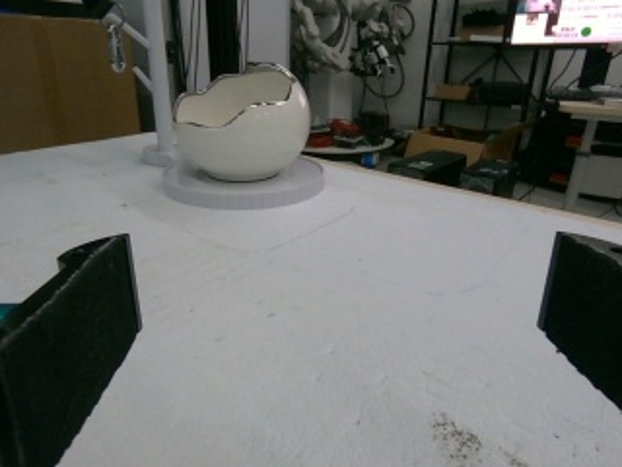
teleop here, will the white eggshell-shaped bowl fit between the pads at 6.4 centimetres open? nope
